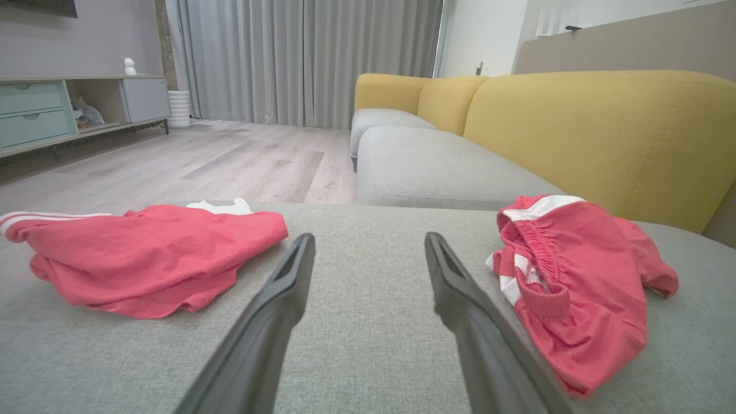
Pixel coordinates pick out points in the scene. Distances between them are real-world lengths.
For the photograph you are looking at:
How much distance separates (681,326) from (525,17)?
76.48 inches

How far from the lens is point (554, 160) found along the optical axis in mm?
881

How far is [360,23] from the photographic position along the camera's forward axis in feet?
10.369

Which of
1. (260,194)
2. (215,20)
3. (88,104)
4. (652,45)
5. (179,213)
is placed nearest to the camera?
(179,213)

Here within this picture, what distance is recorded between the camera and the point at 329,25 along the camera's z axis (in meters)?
3.147

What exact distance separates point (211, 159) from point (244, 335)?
2.205 m

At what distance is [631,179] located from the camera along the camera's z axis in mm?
649

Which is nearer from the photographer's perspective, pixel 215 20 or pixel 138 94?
pixel 138 94

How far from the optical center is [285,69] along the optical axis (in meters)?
3.301

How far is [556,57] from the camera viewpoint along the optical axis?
53.02 inches

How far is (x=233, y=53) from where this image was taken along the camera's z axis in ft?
10.488

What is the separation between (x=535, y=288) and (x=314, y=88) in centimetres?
366.9

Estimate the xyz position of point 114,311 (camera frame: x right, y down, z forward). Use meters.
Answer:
(-0.204, 0.074, 0.216)

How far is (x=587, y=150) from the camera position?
0.763 m

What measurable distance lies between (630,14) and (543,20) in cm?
48.6

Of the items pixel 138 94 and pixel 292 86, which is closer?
pixel 138 94

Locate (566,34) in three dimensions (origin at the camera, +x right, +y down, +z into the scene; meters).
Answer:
(0.938, -0.879, 1.283)

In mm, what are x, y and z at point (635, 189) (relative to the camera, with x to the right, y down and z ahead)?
(638, -73, 648)

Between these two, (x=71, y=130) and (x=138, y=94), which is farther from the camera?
(x=138, y=94)

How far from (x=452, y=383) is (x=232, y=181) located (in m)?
1.655

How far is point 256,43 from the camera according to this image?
317.3 cm

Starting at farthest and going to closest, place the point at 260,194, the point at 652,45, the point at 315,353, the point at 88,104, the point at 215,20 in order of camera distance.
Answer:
the point at 215,20, the point at 88,104, the point at 260,194, the point at 652,45, the point at 315,353

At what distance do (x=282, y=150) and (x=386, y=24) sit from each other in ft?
6.839
